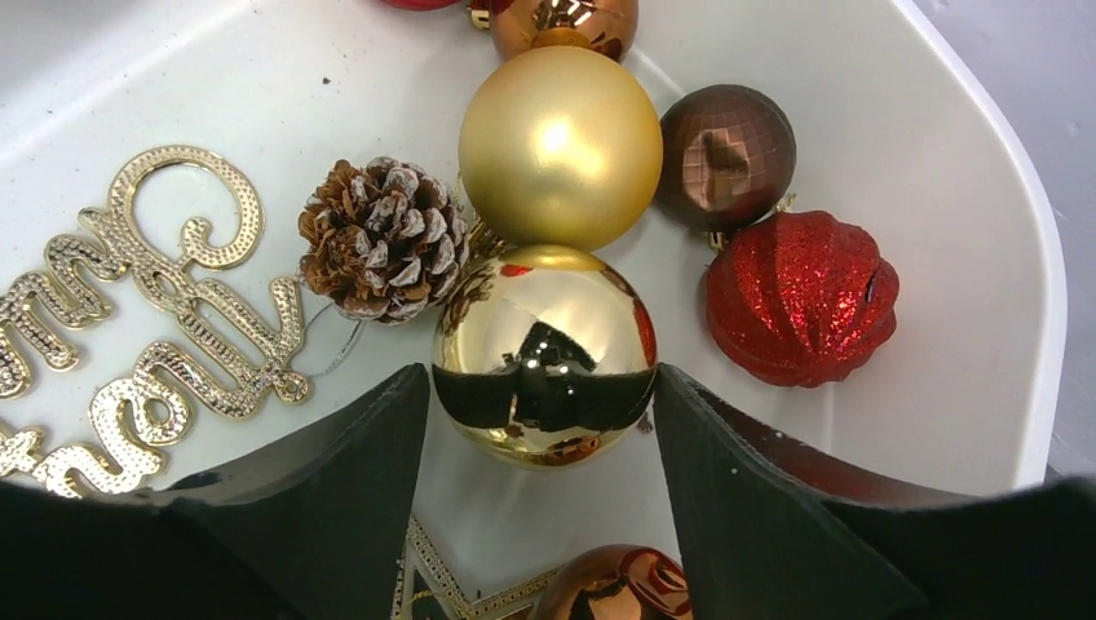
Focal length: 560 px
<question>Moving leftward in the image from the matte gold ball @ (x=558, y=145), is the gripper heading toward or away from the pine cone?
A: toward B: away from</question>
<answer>A</answer>
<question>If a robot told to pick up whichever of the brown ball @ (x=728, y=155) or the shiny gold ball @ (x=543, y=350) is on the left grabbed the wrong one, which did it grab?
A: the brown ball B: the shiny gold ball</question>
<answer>A</answer>
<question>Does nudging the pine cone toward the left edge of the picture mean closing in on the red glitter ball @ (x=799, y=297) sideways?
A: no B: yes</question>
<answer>A</answer>
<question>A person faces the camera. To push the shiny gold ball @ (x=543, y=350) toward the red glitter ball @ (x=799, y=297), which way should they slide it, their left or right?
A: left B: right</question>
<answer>A</answer>
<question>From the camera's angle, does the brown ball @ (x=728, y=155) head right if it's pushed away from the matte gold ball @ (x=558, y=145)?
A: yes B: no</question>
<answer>A</answer>
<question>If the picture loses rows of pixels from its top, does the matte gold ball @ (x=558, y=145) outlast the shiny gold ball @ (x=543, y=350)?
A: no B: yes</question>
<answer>A</answer>
